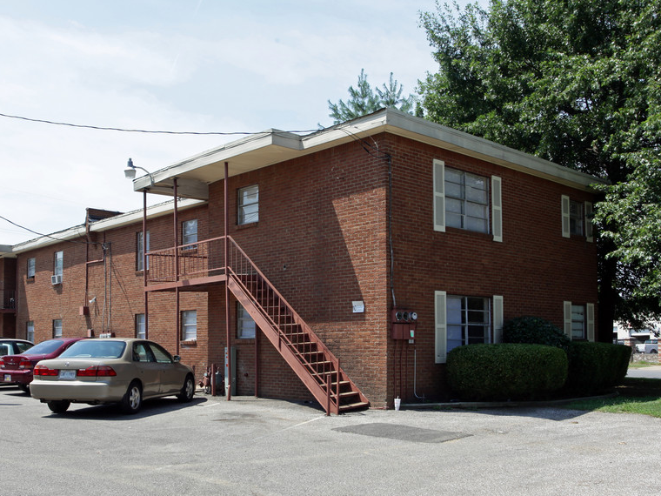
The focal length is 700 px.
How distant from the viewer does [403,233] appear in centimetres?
1421

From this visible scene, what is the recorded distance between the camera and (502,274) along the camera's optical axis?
1668cm

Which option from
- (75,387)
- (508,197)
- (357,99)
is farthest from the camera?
(357,99)

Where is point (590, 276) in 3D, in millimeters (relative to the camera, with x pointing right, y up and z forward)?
(7350, -804, 20207)

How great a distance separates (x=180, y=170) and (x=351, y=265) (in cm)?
539

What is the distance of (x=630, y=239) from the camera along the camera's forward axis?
54.7 feet

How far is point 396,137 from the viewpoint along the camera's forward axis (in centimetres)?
1432

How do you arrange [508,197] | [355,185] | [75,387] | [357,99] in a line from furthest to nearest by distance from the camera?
[357,99], [508,197], [355,185], [75,387]

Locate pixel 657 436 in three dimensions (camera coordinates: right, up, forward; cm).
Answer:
(484, -280, 1061)

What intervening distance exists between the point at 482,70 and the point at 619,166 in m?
5.33

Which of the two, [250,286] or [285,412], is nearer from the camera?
[285,412]

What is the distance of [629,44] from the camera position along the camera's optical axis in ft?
60.8

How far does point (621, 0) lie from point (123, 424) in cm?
1534

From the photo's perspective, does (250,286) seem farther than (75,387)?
Yes

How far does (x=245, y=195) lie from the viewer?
17642mm

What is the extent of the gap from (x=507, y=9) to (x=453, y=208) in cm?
1075

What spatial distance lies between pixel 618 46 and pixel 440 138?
8.13 metres

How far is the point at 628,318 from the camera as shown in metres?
24.0

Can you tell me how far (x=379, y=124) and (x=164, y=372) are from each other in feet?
21.4

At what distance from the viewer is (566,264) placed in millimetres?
19104

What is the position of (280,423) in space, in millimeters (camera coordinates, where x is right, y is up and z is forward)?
(-859, -3005, 11968)

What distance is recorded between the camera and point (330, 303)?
14805mm
